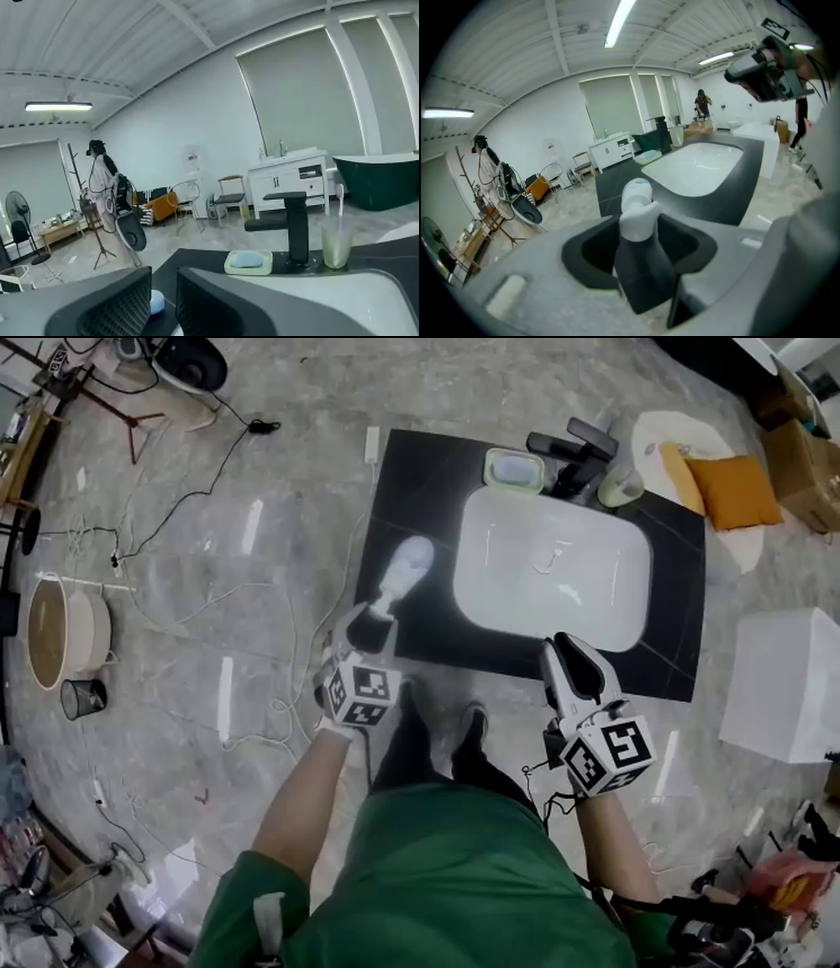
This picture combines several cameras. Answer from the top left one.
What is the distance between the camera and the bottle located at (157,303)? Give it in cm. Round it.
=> 29 cm or so.
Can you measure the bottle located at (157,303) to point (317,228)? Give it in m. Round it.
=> Approximately 2.00 m.
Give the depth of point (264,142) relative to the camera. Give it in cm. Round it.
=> That's 273 cm.
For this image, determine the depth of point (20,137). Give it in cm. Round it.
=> Depth: 225 cm.
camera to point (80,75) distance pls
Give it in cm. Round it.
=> Around 194 cm.
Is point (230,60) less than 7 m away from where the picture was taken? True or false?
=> true
